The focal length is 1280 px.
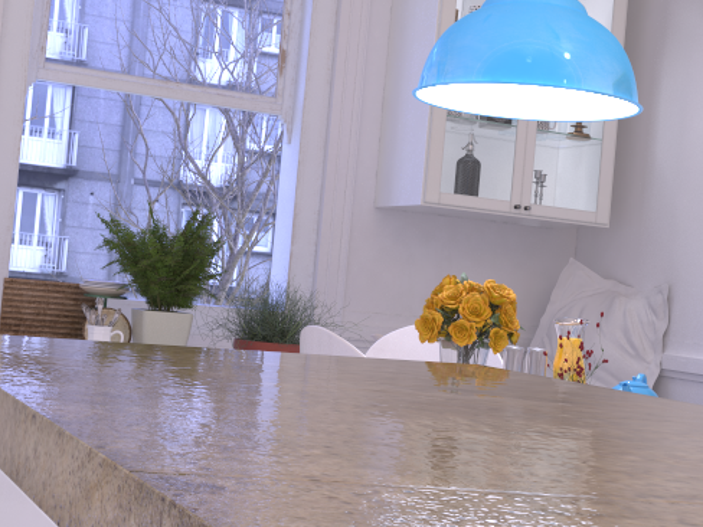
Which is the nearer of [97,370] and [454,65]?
[97,370]

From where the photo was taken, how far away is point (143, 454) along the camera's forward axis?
1.83 ft

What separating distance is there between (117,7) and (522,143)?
1.56 metres

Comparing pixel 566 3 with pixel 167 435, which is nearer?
pixel 167 435

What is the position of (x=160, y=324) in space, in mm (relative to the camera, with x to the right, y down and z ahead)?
(-590, 189, 3968)

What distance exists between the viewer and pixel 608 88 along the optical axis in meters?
2.93

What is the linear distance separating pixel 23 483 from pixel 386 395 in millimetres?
352

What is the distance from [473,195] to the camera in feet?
15.2

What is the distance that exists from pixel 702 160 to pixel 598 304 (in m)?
0.69

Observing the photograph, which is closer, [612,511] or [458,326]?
[612,511]

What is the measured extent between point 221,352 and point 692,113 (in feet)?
12.1

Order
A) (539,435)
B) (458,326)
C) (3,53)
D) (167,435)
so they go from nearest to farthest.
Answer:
(167,435), (539,435), (458,326), (3,53)

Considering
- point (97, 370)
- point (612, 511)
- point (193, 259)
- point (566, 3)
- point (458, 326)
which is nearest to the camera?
point (612, 511)

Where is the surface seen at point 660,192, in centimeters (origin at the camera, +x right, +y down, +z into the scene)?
(117, -27, 483)

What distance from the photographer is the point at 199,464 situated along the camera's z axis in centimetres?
54

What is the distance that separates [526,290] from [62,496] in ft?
15.4

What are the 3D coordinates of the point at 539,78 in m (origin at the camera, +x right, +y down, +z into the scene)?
(0.43, -0.42, 2.88)

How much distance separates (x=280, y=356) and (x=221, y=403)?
553mm

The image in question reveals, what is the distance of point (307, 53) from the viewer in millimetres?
4831

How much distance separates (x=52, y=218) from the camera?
304 inches

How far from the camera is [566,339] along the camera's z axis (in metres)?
2.98

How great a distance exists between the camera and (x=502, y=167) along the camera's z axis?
4688 mm

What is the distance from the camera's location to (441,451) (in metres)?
0.66
